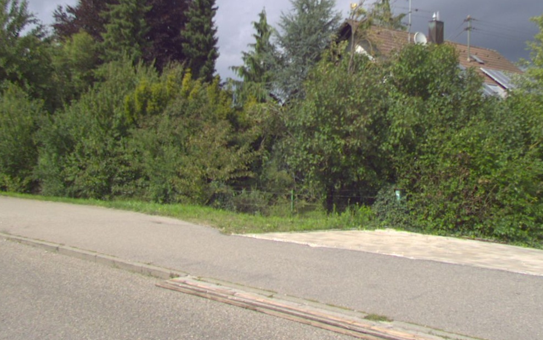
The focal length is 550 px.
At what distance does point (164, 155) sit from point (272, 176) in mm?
3705

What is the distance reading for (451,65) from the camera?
1311 centimetres

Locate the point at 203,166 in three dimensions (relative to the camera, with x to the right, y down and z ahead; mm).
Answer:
(-2199, -128, 17724)

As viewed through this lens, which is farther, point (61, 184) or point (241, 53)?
point (241, 53)

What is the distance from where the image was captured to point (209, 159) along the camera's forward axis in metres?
15.6

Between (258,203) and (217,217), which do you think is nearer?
(217,217)

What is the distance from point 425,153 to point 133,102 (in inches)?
438

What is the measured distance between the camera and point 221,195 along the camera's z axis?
15.3 m

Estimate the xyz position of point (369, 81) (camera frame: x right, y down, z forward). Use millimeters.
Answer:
(2065, -1825, 11501)

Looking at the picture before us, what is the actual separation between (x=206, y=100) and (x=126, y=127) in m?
3.92

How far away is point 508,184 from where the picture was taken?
1153cm

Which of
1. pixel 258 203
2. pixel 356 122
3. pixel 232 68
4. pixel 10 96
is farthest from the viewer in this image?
pixel 232 68

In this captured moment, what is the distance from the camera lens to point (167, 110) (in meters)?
18.4

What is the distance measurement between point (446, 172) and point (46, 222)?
8110 millimetres

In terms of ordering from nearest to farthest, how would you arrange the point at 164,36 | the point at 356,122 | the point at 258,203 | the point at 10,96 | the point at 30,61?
the point at 356,122 < the point at 258,203 < the point at 10,96 < the point at 30,61 < the point at 164,36

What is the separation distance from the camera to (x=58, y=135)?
67.1ft

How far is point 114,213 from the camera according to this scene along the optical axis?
41.1 feet

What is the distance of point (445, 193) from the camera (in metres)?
11.5

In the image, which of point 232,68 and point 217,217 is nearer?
point 217,217

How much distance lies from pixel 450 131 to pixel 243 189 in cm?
721

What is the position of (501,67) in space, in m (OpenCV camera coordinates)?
(6.92, -3.01, 16.42)

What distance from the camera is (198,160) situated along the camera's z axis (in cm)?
1624

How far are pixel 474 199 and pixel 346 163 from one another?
275 cm
